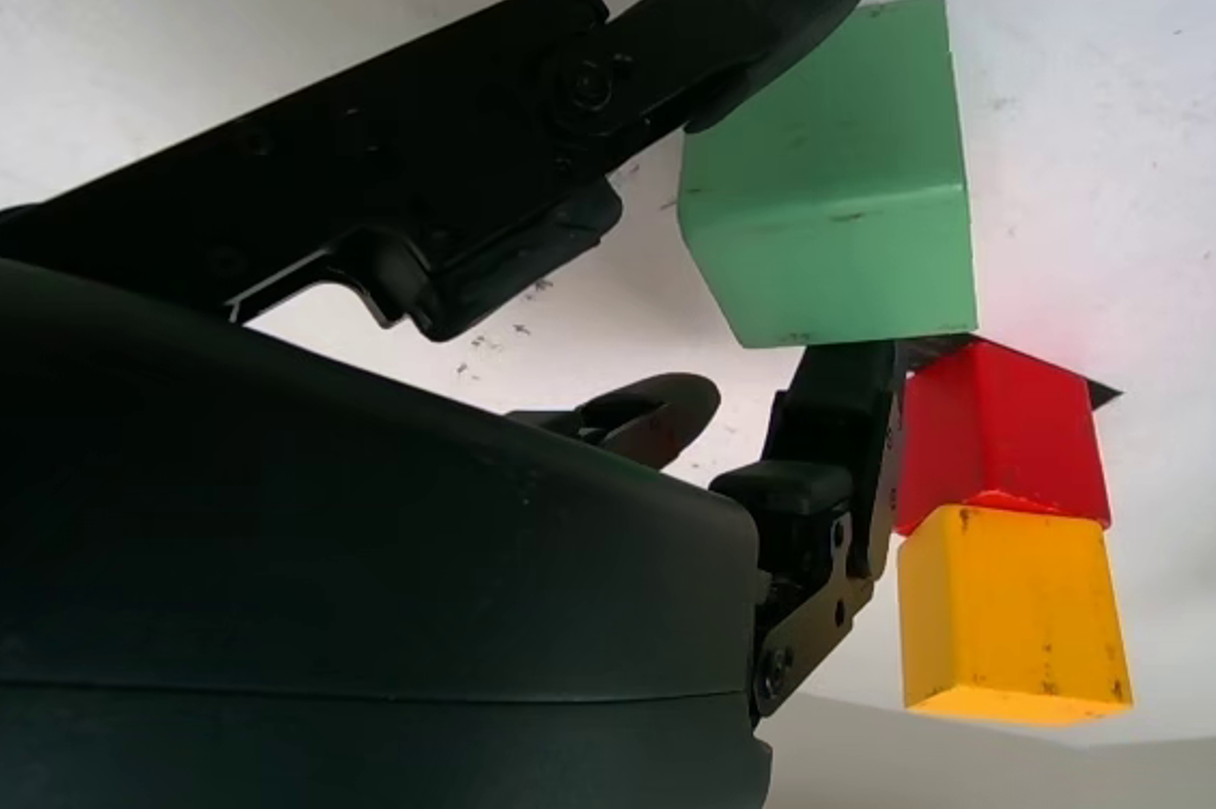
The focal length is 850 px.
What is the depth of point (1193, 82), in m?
0.171
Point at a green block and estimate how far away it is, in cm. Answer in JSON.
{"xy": [825, 207], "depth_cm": 13.4}
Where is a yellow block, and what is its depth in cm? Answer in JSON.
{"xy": [1006, 592], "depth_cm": 22.4}
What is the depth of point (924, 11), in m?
0.154
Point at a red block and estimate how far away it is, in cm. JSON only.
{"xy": [997, 420], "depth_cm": 24.1}
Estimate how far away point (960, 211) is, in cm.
13.0
